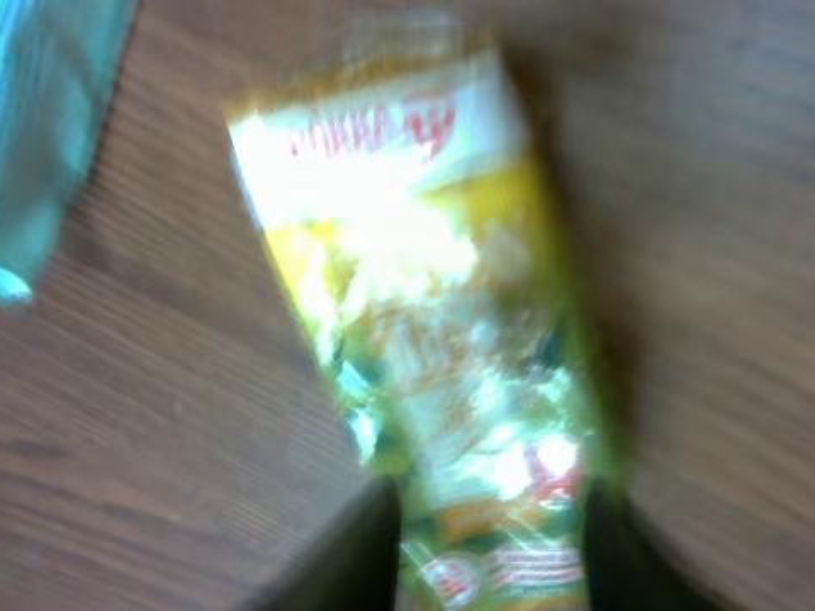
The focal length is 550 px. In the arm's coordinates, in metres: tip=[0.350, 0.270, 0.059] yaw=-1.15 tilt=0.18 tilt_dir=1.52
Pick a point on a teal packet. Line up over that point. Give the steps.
Teal packet: at (36, 48)
Going straight down, the gripper lands at: (504, 440)
Gap right in the picture ≈ -0.120 m
Gap up in the picture ≈ 0.078 m
Picture right, in the arm's axes = (cos(yaw), sin(yaw)) = (cos(-1.15), sin(-1.15)) = (0.408, -0.913)
Picture up, in the arm's axes = (-sin(yaw), cos(yaw)) = (0.913, 0.408)
Move = gap right · picture right + gap up · picture up = -0.120 · (0.408, -0.913) + 0.078 · (0.913, 0.408) = (0.022, 0.141) m
New position = tip + move = (0.350, 0.270) + (0.022, 0.141) = (0.372, 0.411) m
Length of the move = √(0.022² + 0.141²) = 0.143 m
Lined up already (within 0.02 m)? 0.143 ≥ 0.02, so no
